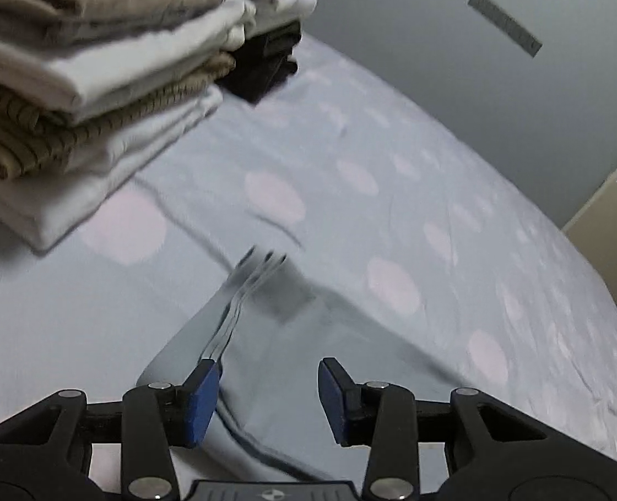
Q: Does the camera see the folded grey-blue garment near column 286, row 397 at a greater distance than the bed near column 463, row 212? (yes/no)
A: No.
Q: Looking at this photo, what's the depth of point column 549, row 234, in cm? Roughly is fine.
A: Its depth is about 111 centimetres.
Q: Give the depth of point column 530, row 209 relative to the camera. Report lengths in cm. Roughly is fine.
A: I'd say 117 centimetres.
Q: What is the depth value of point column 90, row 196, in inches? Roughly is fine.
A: Roughly 10 inches from the viewpoint.
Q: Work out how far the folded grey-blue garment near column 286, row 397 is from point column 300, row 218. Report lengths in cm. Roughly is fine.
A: About 21 centimetres.
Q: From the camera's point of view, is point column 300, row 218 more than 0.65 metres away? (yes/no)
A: No.
